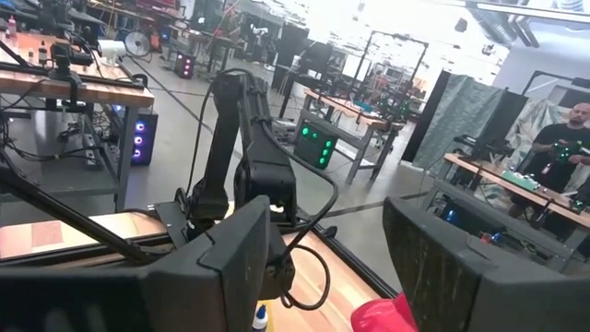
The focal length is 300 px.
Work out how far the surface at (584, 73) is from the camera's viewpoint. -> 4274 mm
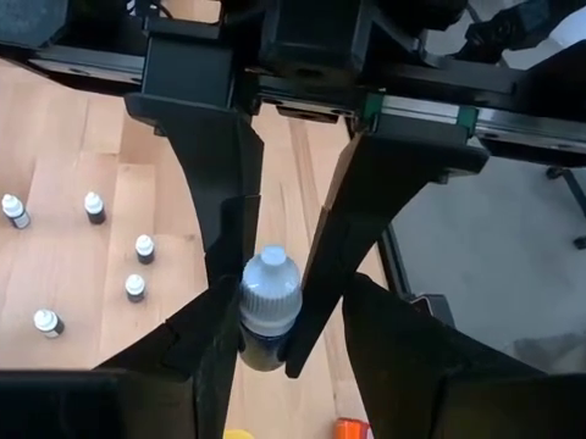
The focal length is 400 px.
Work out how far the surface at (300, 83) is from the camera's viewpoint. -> 113 mm
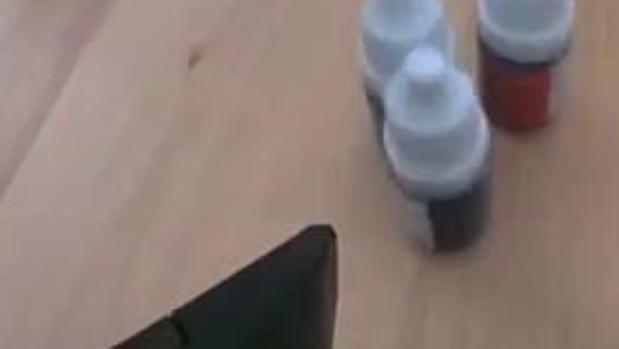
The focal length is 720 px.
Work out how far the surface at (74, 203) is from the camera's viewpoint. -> 160 mm
